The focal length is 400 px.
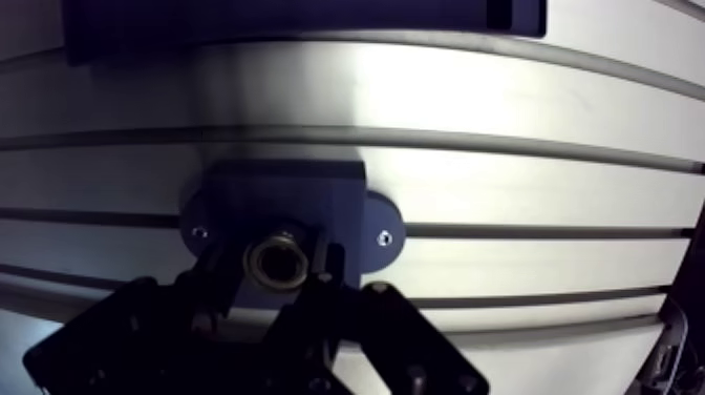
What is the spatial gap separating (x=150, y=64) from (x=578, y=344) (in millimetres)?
318

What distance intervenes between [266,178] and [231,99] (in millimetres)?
44

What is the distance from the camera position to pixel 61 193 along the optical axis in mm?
202

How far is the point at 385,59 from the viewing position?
0.571 ft

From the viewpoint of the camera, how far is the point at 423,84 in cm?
17.9

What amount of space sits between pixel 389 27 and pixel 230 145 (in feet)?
0.31

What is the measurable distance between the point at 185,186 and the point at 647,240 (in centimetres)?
29.3

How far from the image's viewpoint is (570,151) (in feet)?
0.64

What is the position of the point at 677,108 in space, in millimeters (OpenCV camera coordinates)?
(201, -61, 179)

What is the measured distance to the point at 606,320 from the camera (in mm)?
247

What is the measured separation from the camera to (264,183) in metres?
0.17

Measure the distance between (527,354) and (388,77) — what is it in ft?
0.66

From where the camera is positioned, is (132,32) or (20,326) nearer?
(132,32)

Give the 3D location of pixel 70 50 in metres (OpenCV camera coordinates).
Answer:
(-0.124, -0.070, 0.138)

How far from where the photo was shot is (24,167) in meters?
0.19

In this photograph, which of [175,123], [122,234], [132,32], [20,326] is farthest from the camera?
[20,326]

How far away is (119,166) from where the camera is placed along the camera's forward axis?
195 mm

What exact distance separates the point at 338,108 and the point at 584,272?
18.7 cm

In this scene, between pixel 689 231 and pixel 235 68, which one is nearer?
pixel 235 68

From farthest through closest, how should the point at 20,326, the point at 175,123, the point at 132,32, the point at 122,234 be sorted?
1. the point at 20,326
2. the point at 122,234
3. the point at 175,123
4. the point at 132,32

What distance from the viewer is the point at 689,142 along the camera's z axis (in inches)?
7.37

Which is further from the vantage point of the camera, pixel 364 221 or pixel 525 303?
pixel 525 303

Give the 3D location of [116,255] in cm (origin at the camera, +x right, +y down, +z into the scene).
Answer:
(-14.4, 3.0, 22.0)
